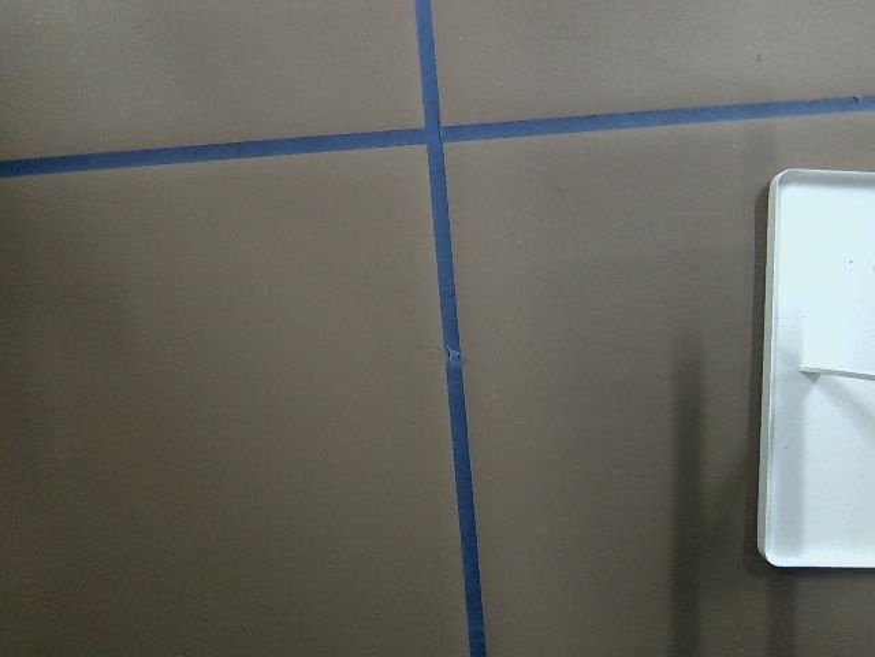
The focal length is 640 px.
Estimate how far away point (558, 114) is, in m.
0.390
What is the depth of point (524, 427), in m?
0.388
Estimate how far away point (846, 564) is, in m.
0.391
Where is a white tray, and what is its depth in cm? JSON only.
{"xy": [818, 355], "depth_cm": 39.2}
